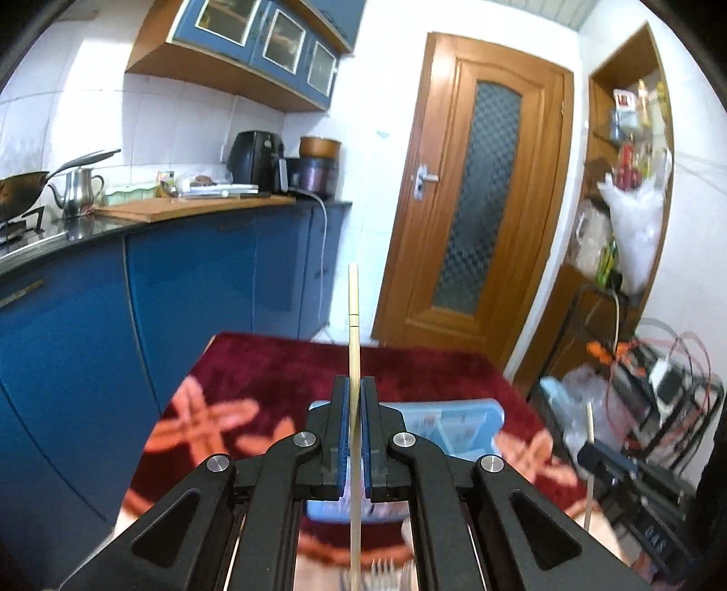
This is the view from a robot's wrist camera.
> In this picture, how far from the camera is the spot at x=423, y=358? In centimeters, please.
Depth: 52.8 centimeters.
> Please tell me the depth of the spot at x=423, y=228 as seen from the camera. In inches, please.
The camera is 53.0 inches from the spot at x=423, y=228.
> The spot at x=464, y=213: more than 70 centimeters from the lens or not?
yes
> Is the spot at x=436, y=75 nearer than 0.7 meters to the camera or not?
no
